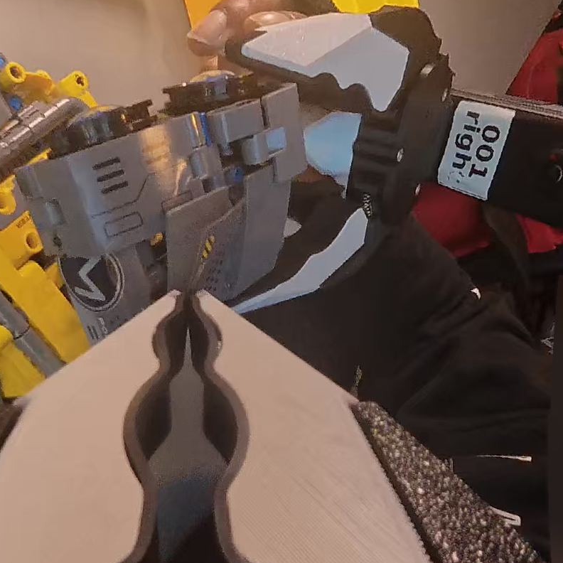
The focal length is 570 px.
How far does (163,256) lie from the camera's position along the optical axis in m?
0.15

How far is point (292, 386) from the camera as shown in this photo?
10.1cm

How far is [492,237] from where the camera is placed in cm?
103.2

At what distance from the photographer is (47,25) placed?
356 millimetres

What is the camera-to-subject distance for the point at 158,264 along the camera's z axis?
14.5 cm

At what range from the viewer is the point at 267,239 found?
0.18 m

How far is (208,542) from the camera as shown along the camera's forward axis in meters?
0.35

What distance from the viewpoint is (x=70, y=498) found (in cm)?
7.2
